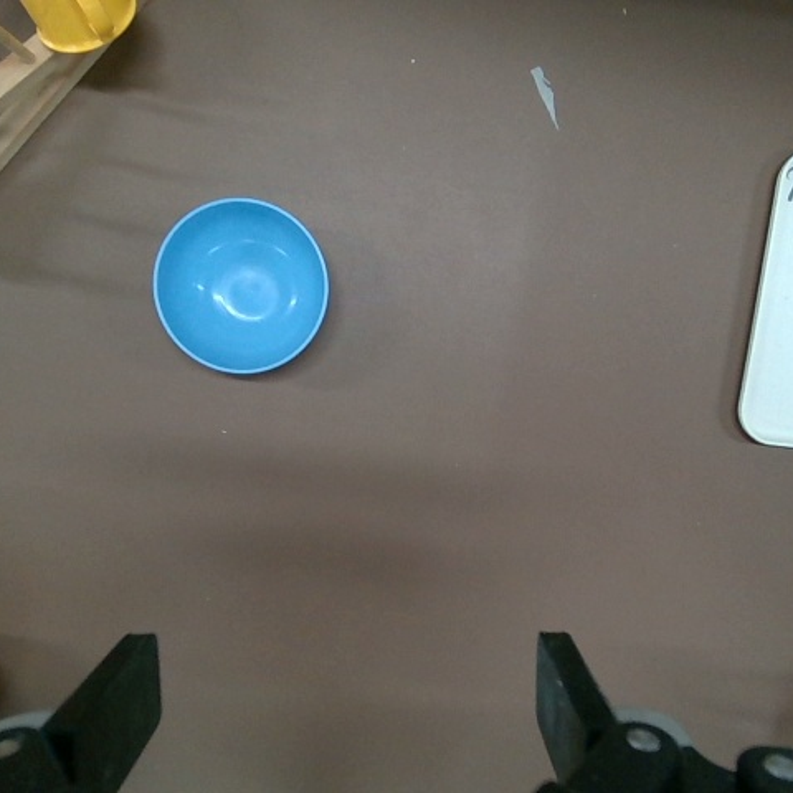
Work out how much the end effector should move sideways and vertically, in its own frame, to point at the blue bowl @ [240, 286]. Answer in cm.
Left by 11.5 centimetres / up by 12.7 centimetres.

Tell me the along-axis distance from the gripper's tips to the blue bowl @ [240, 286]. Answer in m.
0.380 metres.

